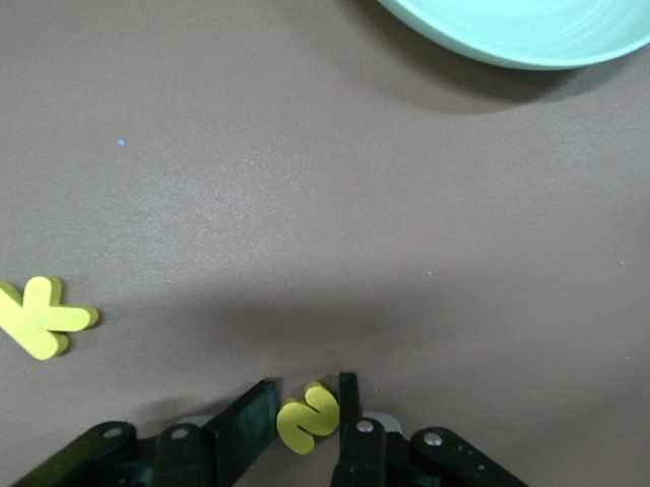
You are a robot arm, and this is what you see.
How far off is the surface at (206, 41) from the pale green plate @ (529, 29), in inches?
About 5.6 in
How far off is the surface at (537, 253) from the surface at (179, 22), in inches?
About 7.3 in
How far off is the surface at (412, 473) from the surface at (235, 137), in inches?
About 5.3 in
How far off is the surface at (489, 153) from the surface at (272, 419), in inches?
About 5.8 in
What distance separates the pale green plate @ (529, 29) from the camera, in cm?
About 17.8 cm
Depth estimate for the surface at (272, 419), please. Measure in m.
About 0.151 m
